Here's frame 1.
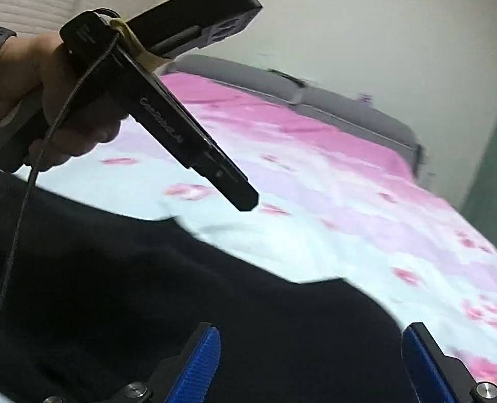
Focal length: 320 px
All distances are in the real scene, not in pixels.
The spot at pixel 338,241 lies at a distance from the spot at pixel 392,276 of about 109 mm.
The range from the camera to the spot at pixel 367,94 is 2151 mm.
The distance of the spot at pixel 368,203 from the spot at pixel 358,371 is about 563 mm.
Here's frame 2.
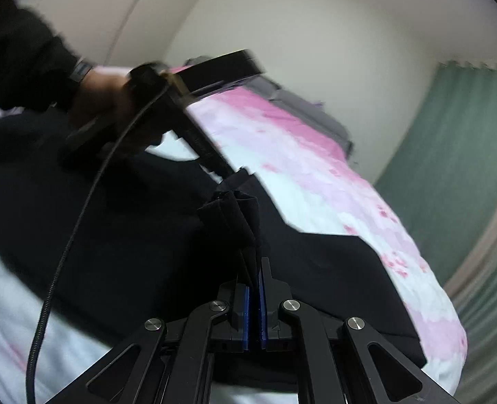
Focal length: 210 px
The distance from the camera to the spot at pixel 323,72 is 1888 mm.
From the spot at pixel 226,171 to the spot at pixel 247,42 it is 2345 mm.
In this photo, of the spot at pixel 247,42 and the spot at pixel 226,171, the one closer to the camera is the spot at pixel 226,171.
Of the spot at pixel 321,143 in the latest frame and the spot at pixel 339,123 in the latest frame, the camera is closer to the spot at pixel 321,143 in the latest frame.
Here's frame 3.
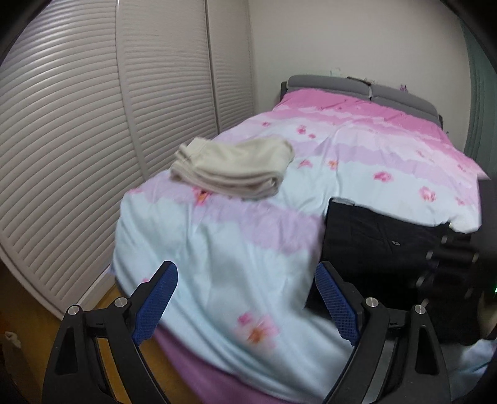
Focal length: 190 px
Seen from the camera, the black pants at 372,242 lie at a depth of 247 mm.
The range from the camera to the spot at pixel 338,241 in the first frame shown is 507 mm.
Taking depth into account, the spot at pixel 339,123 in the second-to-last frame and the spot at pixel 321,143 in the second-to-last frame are 794 mm apart.
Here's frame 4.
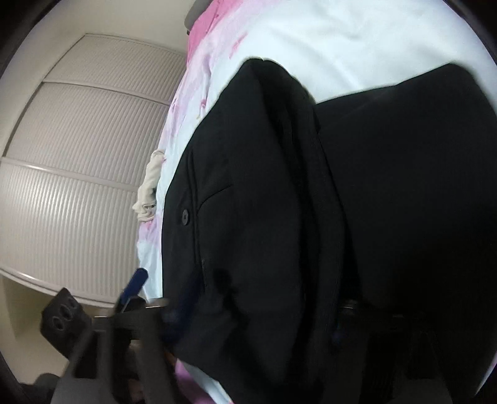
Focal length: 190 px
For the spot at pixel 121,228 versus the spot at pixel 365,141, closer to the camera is the spot at pixel 365,141.
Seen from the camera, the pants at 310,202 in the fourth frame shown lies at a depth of 85 mm.
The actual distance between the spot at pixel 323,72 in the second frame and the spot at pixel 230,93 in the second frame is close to 1271 mm.
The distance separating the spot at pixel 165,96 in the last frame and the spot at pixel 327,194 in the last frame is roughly 2043 mm.
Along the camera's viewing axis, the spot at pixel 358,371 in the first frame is 237 mm out.
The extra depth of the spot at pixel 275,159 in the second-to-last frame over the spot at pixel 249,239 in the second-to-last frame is 91 mm.
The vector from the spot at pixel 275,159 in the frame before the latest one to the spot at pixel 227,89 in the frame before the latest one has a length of 1600 mm.
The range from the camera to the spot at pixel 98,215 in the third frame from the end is 155 mm.
